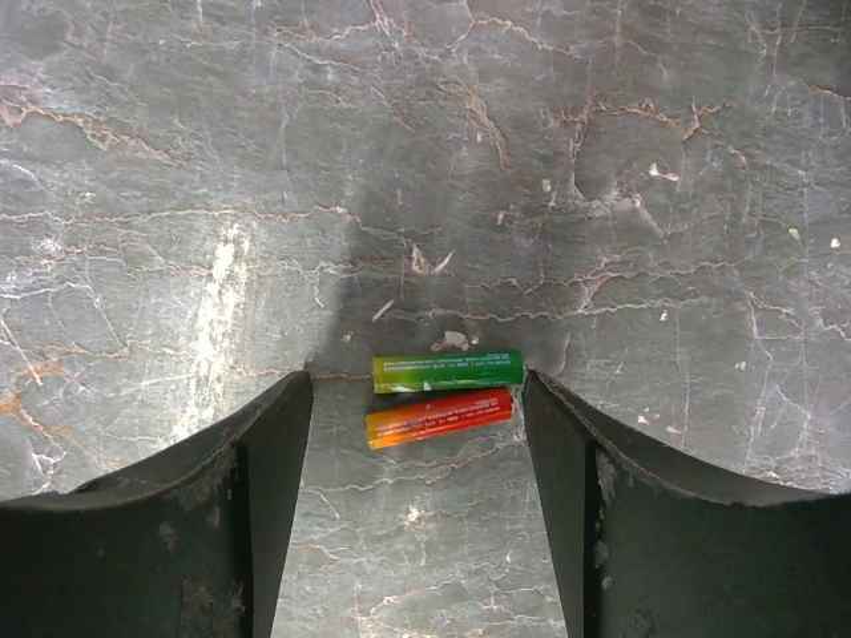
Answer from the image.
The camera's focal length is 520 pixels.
Work out how long the green battery @ (456, 371) is.
Answer: 1.7 inches end to end.
Work out how long the orange battery @ (474, 408) is.
Answer: 1.7 inches end to end.
Judging by the image, how wide do you think the orange battery @ (474, 408) is?
Answer: Around 0.4 inches, I'd say.
Report the point-to-point distance between the green battery @ (456, 371) and the orange battery @ (474, 408).
Answer: About 0.5 inches apart.
